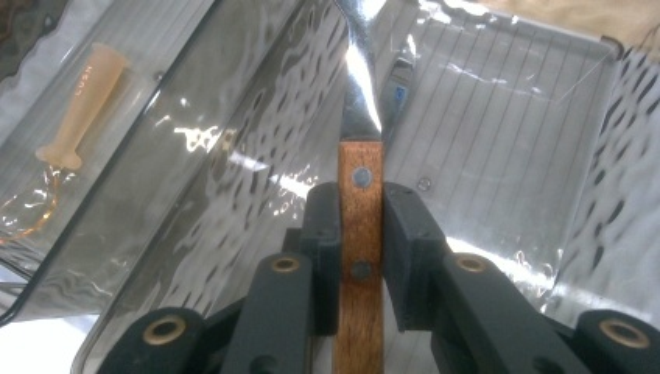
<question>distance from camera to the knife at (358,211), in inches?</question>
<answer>3.3 inches.</answer>
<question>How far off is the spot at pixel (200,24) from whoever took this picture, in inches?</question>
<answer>5.4 inches.</answer>
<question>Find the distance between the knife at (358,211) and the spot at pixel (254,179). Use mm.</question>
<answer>90 millimetres.</answer>
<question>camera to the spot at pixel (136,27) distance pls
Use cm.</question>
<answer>23.8 centimetres.</answer>
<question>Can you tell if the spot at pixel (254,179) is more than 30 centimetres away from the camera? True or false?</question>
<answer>False.</answer>
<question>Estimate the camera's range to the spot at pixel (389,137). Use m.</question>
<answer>0.194 metres.</answer>
